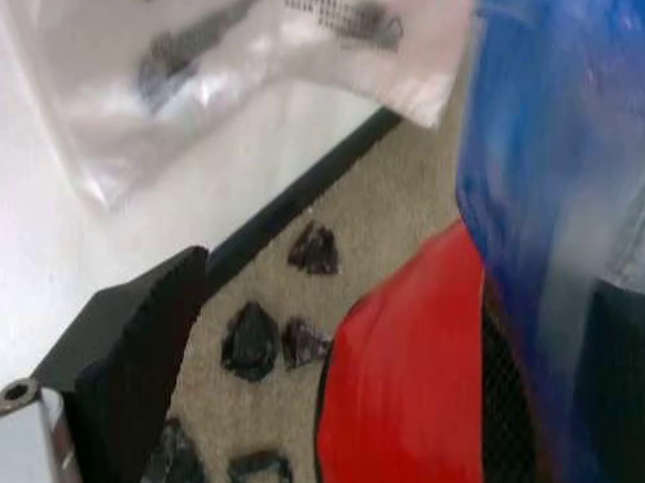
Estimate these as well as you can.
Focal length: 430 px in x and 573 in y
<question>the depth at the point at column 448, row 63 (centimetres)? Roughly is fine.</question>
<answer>35 centimeters</answer>
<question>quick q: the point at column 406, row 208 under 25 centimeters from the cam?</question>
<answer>no</answer>
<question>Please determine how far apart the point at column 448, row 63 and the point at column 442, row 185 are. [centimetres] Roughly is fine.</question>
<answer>32 centimeters</answer>
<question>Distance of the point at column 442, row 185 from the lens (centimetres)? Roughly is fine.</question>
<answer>65 centimeters</answer>
